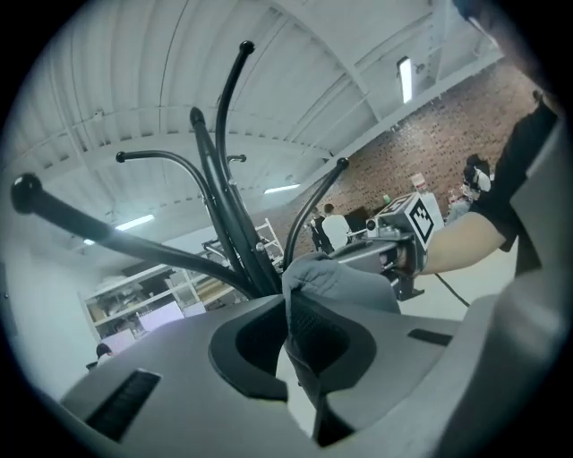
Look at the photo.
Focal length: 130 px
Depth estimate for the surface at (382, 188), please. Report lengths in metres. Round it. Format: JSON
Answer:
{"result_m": 2.63}
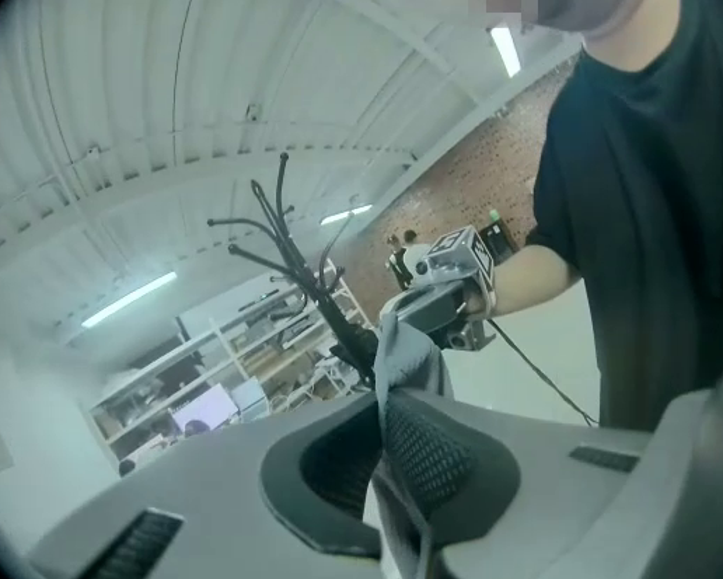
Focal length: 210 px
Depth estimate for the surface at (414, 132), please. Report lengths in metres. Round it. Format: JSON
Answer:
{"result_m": 2.69}
